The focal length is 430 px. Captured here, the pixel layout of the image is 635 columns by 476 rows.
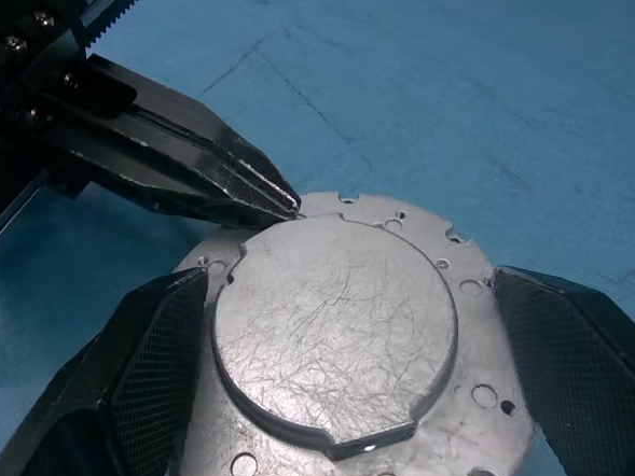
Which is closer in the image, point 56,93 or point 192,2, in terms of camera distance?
point 56,93

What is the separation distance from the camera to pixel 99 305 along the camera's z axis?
0.141 metres

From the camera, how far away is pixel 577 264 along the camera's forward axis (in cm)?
16.7

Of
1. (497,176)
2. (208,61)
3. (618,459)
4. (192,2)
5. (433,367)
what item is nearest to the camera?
(618,459)

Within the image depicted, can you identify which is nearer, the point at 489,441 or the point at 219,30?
the point at 489,441

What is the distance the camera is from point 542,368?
0.082m

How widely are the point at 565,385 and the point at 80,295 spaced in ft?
0.467

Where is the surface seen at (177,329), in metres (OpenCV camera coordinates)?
(-0.026, 0.017, 0.079)

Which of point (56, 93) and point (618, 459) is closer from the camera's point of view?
point (618, 459)

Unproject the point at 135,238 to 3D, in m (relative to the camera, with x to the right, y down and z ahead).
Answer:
(-0.069, 0.000, 0.158)

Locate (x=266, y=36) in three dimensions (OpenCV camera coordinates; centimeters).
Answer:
(-3.0, -12.1, 25.1)

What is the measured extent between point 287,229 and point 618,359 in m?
0.072

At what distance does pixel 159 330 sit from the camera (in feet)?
0.236

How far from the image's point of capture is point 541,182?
195 mm

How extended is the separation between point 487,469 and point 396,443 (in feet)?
0.056

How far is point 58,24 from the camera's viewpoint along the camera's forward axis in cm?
9.3

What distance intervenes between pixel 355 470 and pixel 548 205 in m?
0.155

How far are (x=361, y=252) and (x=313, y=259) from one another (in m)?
0.012

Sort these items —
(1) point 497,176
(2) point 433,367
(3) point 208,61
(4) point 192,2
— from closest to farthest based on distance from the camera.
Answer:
(2) point 433,367 < (1) point 497,176 < (3) point 208,61 < (4) point 192,2

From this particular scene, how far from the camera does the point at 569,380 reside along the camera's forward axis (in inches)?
2.96

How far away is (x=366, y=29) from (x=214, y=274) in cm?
21.7

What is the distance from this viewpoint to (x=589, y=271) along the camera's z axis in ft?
0.539

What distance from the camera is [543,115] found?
224mm
